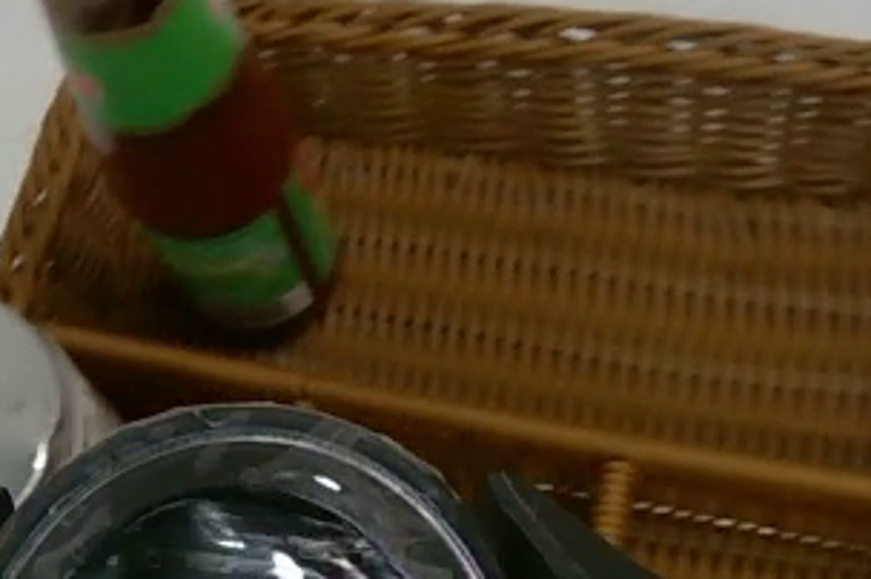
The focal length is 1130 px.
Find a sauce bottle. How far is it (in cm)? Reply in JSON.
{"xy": [184, 113], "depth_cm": 25.5}
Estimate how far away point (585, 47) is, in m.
0.33
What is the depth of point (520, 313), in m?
0.36
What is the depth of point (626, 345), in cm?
34.5
